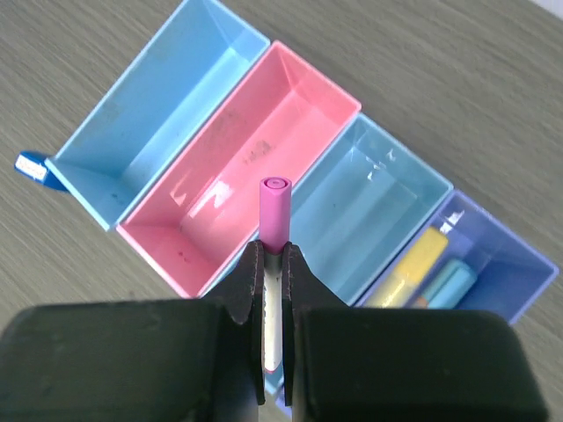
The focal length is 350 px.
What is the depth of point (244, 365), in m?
0.07
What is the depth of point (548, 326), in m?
0.25
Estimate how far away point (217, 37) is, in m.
0.29
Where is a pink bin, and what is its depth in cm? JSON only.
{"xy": [284, 113], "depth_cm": 29.4}
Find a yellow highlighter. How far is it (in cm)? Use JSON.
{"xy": [396, 290], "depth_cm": 25.4}
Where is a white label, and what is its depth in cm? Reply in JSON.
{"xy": [32, 169], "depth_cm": 27.3}
